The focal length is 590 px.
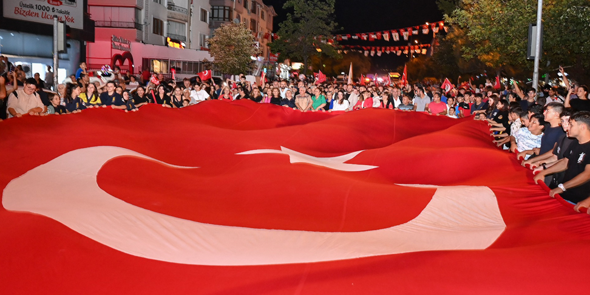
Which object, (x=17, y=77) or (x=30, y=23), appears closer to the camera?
(x=17, y=77)

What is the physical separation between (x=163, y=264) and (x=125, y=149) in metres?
4.40

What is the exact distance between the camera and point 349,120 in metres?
12.8

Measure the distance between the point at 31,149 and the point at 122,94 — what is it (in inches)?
305

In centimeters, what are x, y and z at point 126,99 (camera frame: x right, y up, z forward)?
(-425, 122, 1532)

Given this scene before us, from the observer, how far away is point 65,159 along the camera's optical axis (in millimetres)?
7604

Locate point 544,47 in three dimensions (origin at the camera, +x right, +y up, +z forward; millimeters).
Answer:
(10446, 4193, 24364)

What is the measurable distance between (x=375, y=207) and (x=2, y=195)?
3.66 metres

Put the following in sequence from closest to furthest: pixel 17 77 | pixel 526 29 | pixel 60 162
pixel 60 162 < pixel 17 77 < pixel 526 29

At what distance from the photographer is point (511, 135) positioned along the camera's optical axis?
10267 millimetres

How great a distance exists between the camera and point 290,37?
6358 cm

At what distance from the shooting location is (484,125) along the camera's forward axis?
42.3ft

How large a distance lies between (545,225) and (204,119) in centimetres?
861

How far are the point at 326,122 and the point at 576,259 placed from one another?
9041mm

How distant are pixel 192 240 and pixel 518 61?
28.7m

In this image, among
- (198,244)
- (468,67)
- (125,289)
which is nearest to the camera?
(125,289)

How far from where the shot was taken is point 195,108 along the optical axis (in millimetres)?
12821

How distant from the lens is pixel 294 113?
47.1 ft

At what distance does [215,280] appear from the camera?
4.00 metres

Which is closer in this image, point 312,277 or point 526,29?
point 312,277

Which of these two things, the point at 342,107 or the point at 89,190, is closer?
the point at 89,190

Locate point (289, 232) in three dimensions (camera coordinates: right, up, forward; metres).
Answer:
(-0.04, -0.74, 5.15)

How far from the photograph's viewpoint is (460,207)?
19.0ft
